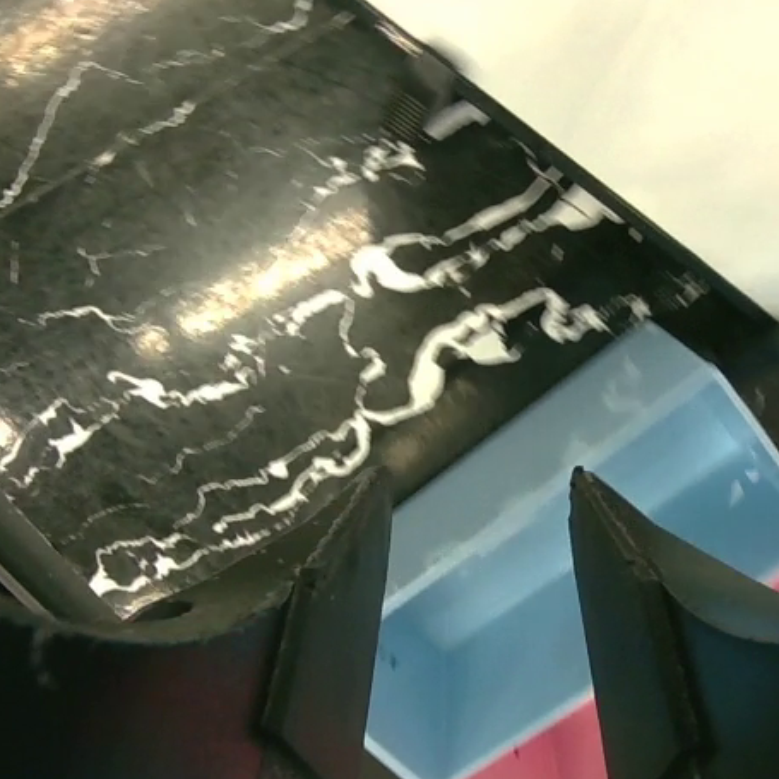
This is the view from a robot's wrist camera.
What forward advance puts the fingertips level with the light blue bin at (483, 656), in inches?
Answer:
0.7 inches
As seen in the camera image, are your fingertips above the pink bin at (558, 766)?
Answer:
Yes
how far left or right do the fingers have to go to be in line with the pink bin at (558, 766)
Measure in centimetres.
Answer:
Right: 3.6 centimetres
